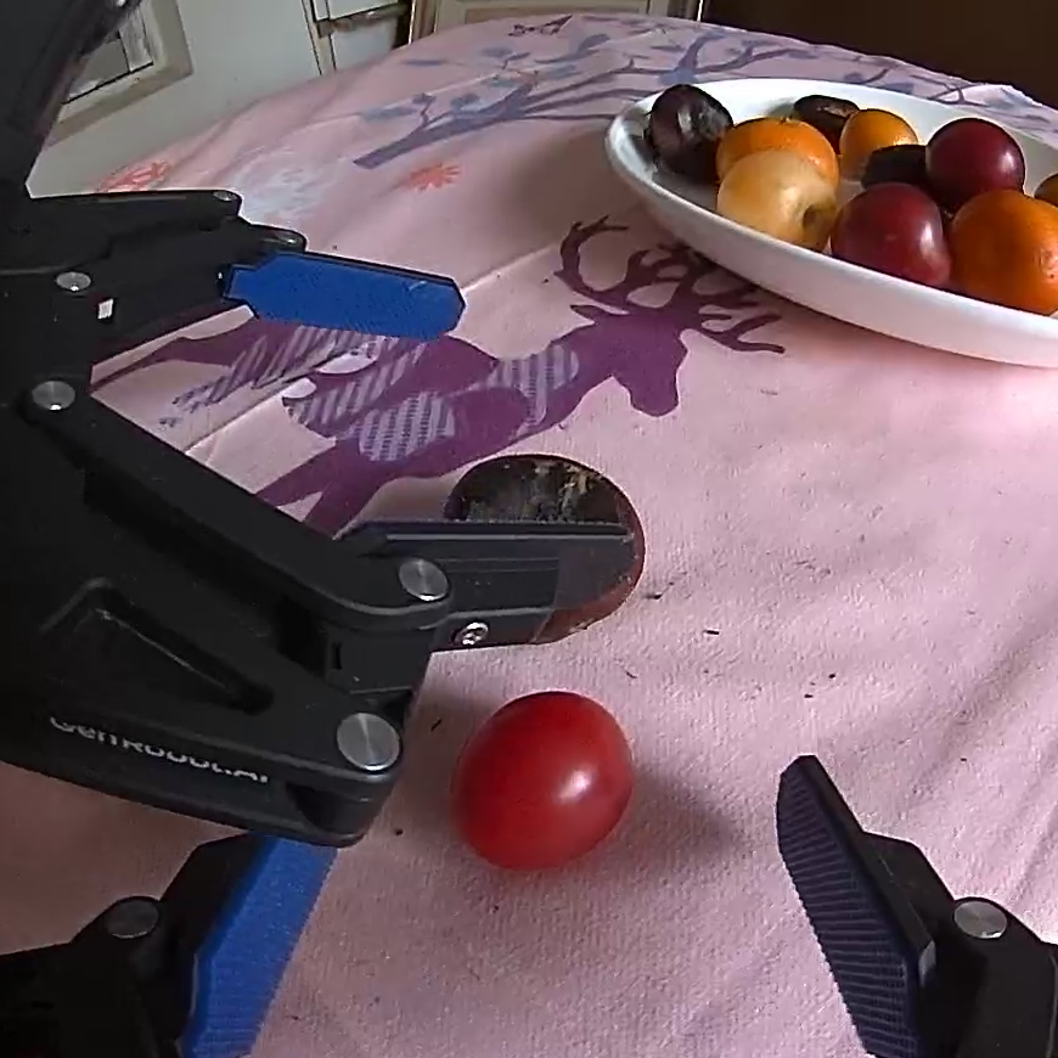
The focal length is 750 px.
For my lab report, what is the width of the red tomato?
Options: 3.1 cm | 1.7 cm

3.1 cm

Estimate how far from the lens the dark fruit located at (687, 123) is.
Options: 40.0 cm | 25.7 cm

25.7 cm

